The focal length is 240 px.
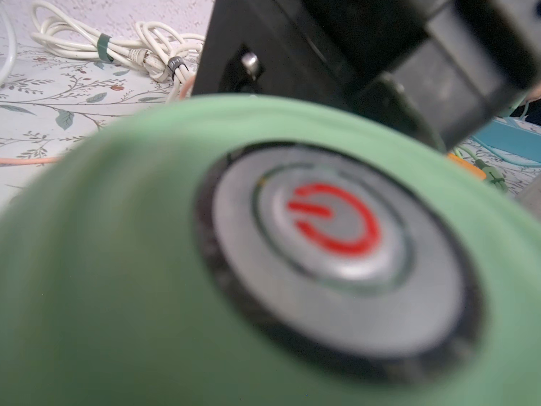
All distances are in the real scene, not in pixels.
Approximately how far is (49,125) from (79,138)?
3.0 cm

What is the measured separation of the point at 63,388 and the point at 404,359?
5.8 centimetres

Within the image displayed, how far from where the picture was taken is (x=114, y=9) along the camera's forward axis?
37.1 cm

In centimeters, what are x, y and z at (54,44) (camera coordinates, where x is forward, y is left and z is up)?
(27.1, 26.7, 18.4)

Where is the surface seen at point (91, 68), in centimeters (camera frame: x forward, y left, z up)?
(25.9, 20.7, 14.6)

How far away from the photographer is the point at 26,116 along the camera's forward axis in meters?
0.182

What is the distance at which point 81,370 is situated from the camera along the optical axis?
37 millimetres

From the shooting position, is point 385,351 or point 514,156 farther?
point 514,156

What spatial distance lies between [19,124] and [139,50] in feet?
0.527

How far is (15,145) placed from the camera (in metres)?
0.159

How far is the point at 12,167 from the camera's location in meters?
0.145

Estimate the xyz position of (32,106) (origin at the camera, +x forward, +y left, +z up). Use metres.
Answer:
(0.192, 0.211, 0.080)

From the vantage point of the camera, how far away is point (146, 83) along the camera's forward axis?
26.3 cm

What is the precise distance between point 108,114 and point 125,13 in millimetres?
292

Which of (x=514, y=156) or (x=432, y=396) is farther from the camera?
(x=514, y=156)

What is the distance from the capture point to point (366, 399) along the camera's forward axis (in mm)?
40

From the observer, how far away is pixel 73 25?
27.3 centimetres

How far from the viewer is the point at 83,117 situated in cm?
19.8

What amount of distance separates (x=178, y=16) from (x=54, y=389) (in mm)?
528
